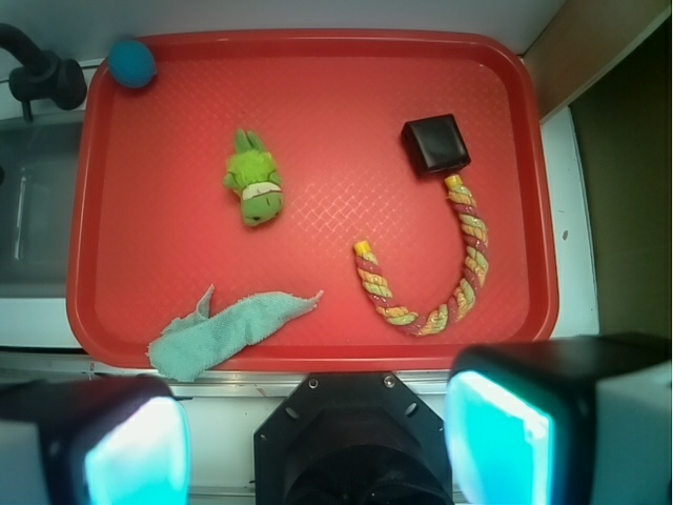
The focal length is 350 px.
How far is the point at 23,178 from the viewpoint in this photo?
31.8 centimetres

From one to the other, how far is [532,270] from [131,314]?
1.144 feet

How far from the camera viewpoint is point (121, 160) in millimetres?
312

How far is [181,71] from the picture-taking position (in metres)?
0.323

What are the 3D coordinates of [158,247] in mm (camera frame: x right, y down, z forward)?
(-141, -9, 300)

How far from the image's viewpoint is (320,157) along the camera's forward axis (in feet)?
1.023

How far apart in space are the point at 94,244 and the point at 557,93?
0.434 meters

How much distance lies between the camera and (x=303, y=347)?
0.285 meters

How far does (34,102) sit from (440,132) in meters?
0.400

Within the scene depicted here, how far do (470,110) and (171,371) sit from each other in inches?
13.55

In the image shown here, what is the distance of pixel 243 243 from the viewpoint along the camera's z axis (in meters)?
0.301

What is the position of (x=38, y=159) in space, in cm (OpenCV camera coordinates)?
(-27.8, -9.7, 32.0)

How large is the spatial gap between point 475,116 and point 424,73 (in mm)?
64

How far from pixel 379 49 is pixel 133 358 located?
35.1cm

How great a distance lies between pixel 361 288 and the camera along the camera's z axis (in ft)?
0.970

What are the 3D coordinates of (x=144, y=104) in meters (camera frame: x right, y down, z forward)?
(-0.166, -0.145, 0.318)

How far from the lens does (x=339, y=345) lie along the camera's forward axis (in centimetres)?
28.8

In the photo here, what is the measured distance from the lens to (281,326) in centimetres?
28.2
